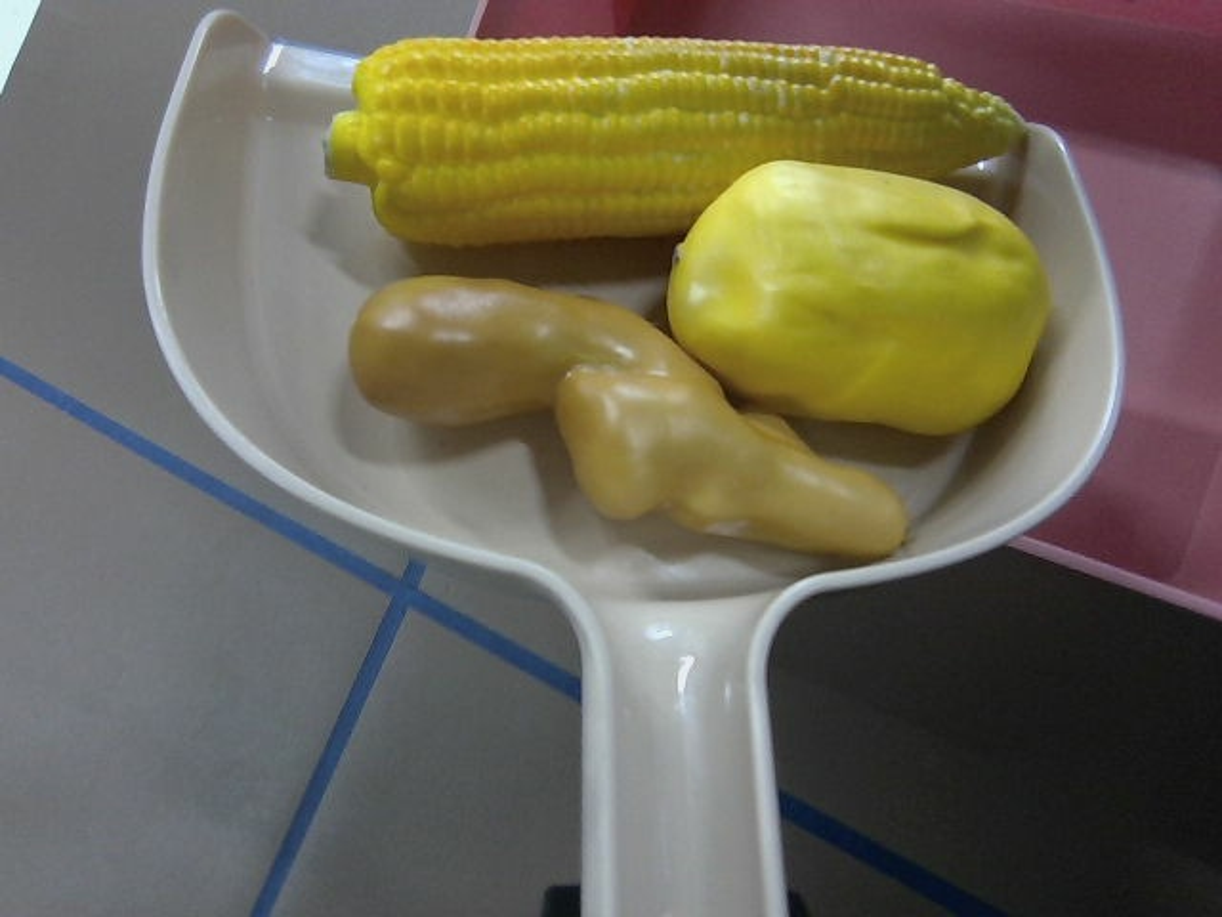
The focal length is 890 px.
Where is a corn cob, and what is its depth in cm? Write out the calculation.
Location: (671, 132)
Edges: (331, 142), (1018, 142)
Span in pixels = 1018 - 331 = 687 px
Real span ≈ 17.7 cm
Distance = focal length * real span / span in pixels = 890 * 17.7 / 687 = 22.9 cm
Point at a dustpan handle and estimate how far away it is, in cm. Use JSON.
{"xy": [678, 763], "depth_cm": 15.0}
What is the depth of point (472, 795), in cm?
46.2
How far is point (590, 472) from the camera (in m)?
0.195
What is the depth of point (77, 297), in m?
0.559
